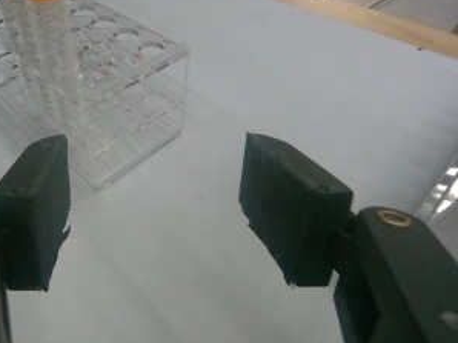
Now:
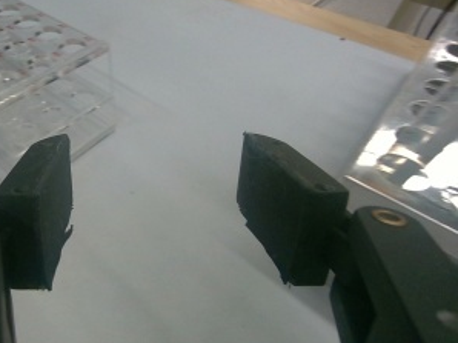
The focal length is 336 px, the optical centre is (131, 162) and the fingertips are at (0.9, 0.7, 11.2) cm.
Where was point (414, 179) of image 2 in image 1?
out of view
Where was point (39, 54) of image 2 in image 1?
[117, 55]
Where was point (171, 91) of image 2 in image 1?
[237, 97]
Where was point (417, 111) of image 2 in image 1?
out of view
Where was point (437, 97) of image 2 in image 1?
out of view
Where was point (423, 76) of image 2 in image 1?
out of view
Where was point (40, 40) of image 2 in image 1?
[118, 41]
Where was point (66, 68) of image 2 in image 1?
[149, 71]
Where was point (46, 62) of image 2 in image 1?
[126, 64]
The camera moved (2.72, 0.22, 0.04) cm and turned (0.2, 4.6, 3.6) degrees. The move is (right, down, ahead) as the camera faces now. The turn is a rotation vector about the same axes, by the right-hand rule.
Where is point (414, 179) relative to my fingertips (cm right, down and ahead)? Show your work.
Same point in image 1: out of view, so can't triangulate
Depth ≈ 12.8 cm
Right of the camera = (x - centre x) × depth / focal length = (414 - 131) × 12.8 / 336 = 10.8 cm
Down from the camera = (y - centre y) × depth / focal length = (179 - 162) × 12.8 / 336 = 0.6 cm
Offset = (right, down, depth) - fingertips = (10.8, 0.6, 12.8) - (0.9, 0.7, 11.2) = (9.9, -0.1, 1.6) cm
Between the fingers? no
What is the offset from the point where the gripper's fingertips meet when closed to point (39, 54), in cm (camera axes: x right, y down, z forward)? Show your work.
Same point in image 1: (117, 55)
Lens distortion: small
With the camera's turn undone = (117, 55) rotated by (-0.2, -4.6, -3.6) degrees = (83, 57)
Parallax in x = 83 - 39 = 44 px
Pixels from centre = 83 - 131 = -48 px
Depth = (focal length × move right - pixels from centre × move ahead) / parallax = (336 × 2.72 - (-48) × 0.04) / 44 = (913.92 - (-1.92)) / 44 = 915.84 / 44 = 20.8 cm
Right of the camera = (x - centre x) × depth / focal length = (39 - 131) × 20.8 / 336 = -5.7 cm
Down from the camera = (y - centre y) × depth / focal length = (54 - 162) × 20.8 / 336 = -6.7 cm
Offset = (right, down, depth) - fingertips = (-5.7, -6.7, 20.8) - (0.9, 0.7, 11.2) = (-6.6, -7.4, 9.6) cm
Between the fingers? no
